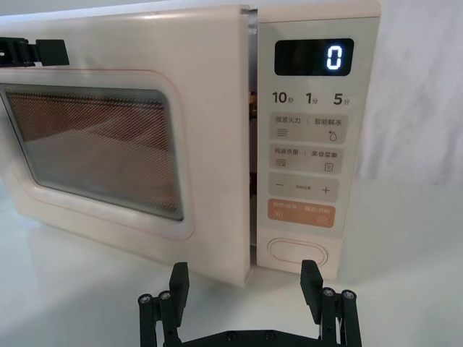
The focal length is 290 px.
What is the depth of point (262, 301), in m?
0.280
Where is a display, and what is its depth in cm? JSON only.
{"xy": [327, 57], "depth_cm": 19.6}
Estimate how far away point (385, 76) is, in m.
0.468
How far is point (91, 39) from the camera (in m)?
0.219
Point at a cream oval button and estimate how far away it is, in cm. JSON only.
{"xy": [285, 249], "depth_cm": 28.0}
